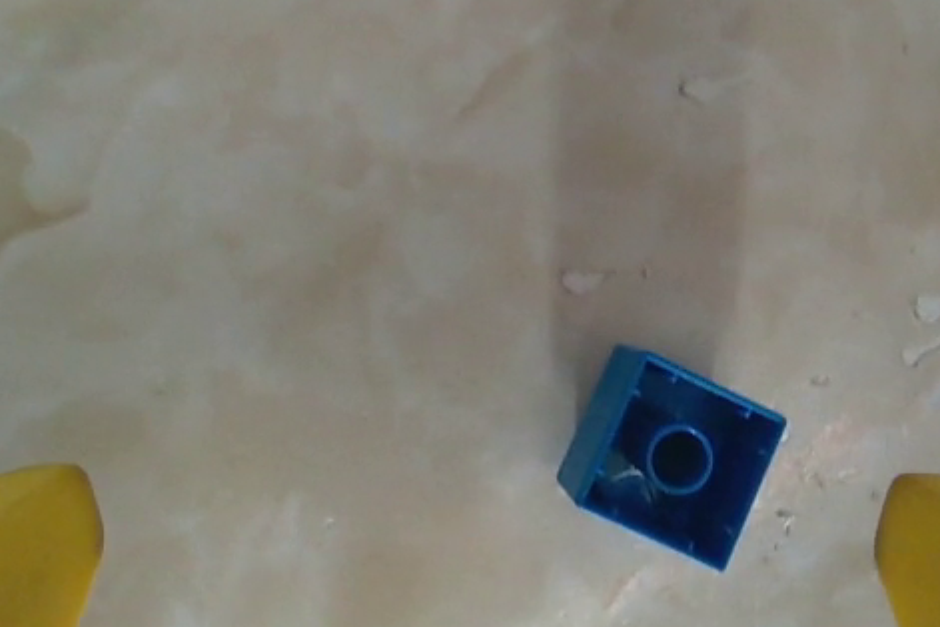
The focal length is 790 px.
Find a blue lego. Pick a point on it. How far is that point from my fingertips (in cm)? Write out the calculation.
Where the fingertips would meet: at (488, 510), depth: about 9.4 cm
Blue lego: at (669, 452), depth: about 15.5 cm
Forward = object depth - fingertip depth = 15.5 - 9.4 = 6.1 cm
Right of the fingertips: about 3.6 cm
Down from the fingertips: about 1.1 cm
Total distance = sqrt(forward^2 + right^2 + down^2) = sqrt(6.1^2 + 3.6^2 + 1.1^2) = 7.2 cm
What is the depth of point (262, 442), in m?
0.162
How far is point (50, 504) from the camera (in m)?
0.085
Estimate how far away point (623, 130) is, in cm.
17.5
